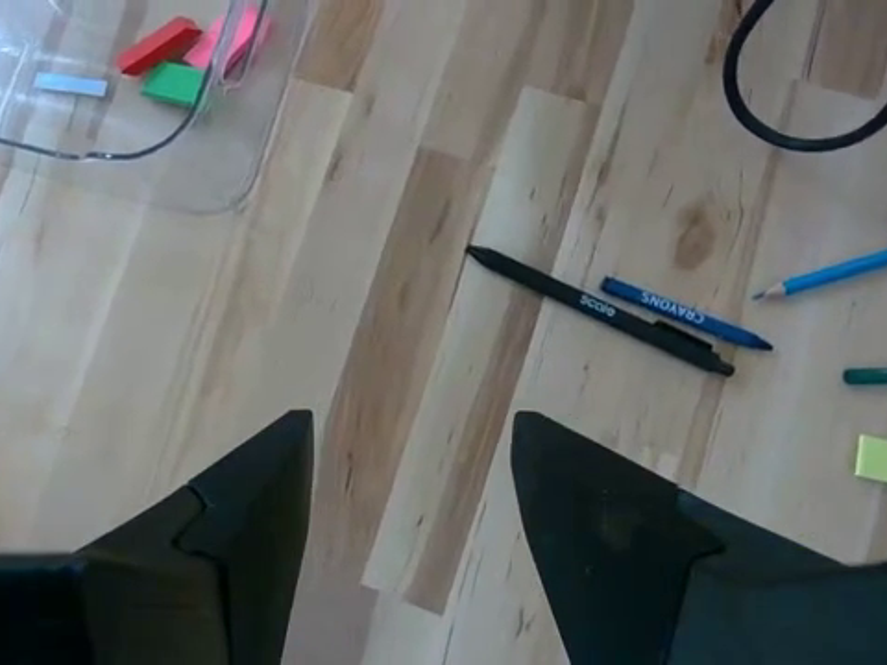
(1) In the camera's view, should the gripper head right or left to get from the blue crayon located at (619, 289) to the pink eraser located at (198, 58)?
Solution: left
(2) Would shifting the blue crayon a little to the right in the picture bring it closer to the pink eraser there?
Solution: no
